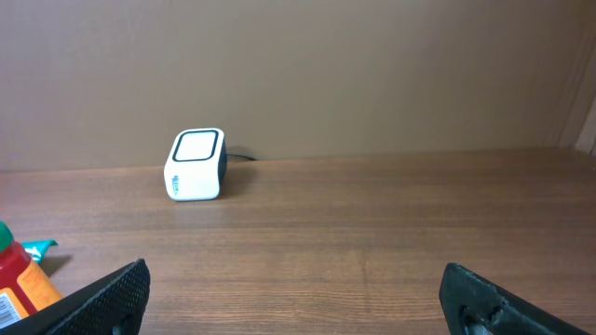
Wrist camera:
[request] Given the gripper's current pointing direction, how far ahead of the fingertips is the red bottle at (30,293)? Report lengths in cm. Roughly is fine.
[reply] 7
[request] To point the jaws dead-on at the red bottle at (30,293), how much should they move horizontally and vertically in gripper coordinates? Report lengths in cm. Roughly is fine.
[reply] left 18 / down 9
